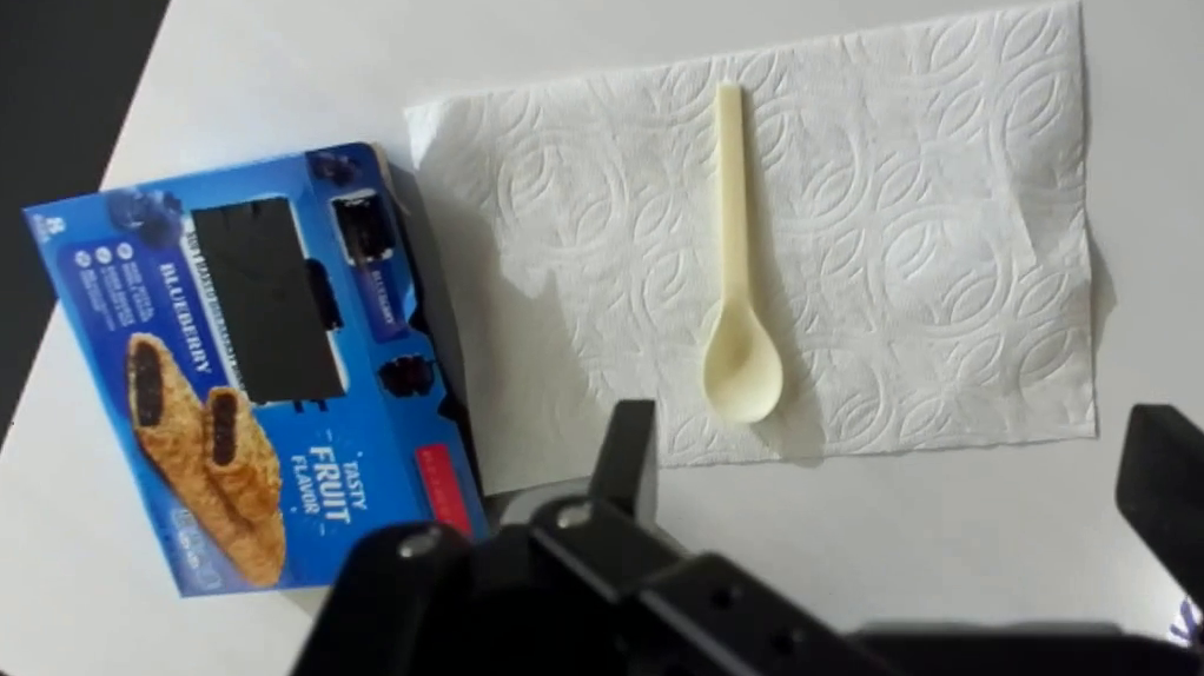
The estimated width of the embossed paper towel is 7.0 in.
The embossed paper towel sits 13.6 in from the camera.
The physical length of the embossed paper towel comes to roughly 10.8 in.
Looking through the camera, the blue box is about 14.4 in away.
